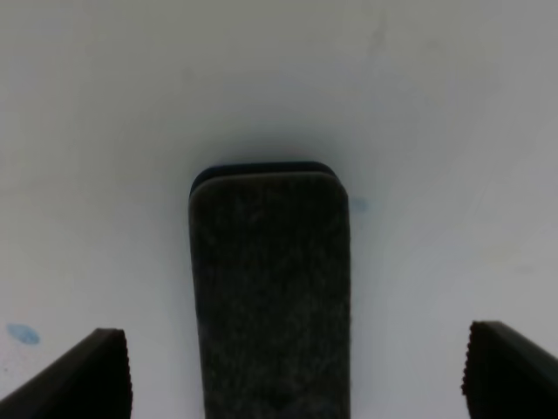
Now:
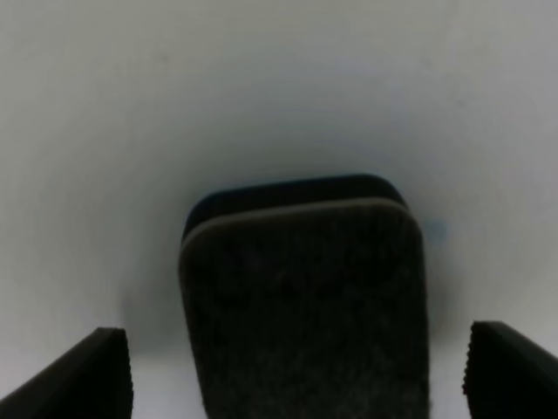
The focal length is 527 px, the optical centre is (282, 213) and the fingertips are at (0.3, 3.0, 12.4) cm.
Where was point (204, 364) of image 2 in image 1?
[200, 277]
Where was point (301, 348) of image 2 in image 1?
[266, 270]
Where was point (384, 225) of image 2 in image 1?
[323, 188]
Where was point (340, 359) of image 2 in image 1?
[290, 279]
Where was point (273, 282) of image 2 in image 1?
[249, 220]
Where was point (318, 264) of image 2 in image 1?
[279, 210]
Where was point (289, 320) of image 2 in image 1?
[259, 248]
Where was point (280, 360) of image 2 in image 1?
[251, 278]
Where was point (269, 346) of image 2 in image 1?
[245, 266]
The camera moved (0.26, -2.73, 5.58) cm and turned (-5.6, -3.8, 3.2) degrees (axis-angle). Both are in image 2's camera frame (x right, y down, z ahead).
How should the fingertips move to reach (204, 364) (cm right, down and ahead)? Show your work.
Same point in image 1: (200, 277)
Lens distortion: small
Corrected for the turn = (200, 277) rotated by (5.6, 3.8, -3.2) degrees = (238, 228)
Disparity in y = 228 - 364 = -136 px
Pixels from centre = 228 - 213 = 15 px
Depth = (focal length · move down - pixels from centre · move ahead) / disparity = (527 · (-2.73) - 15 · 5.58) / (-136) = (-1438.71 - 83.7) / (-136) = -1522.41 / (-136) = 11.2 cm
Right of the camera = (x - centre x) · depth / focal length = (204 - 282) · 11.2 / 527 = -1.7 cm
Down from the camera = (y - centre y) · depth / focal length = (364 - 213) · 11.2 / 527 = 3.2 cm
Offset = (right, down, depth) - fingertips = (-1.7, 3.2, 11.2) - (0.3, 3.0, 12.4) = (-2.0, 0.2, -1.2) cm
Would the fingertips close on that exact spot? yes
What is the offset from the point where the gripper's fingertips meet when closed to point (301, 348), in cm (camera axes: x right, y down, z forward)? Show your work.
Same point in image 1: (266, 270)
Lens distortion: small
Corrected for the turn = (266, 270) rotated by (5.6, 3.8, -3.2) degrees = (303, 218)
Disparity in y = 218 - 348 = -130 px
Pixels from centre = 218 - 213 = 5 px
Depth = (focal length · move down - pixels from centre · move ahead) / disparity = (527 · (-2.73) - 5 · 5.58) / (-130) = (-1438.71 - 27.9) / (-130) = -1466.61 / (-130) = 11.3 cm
Right of the camera = (x - centre x) · depth / focal length = (301 - 282) · 11.3 / 527 = 0.4 cm
Down from the camera = (y - centre y) · depth / focal length = (348 - 213) · 11.3 / 527 = 2.9 cm
Offset = (right, down, depth) - fingertips = (0.4, 2.9, 11.3) - (0.3, 3.0, 12.4) = (0.1, -0.1, -1.1) cm
Would the fingertips close on that exact spot? yes
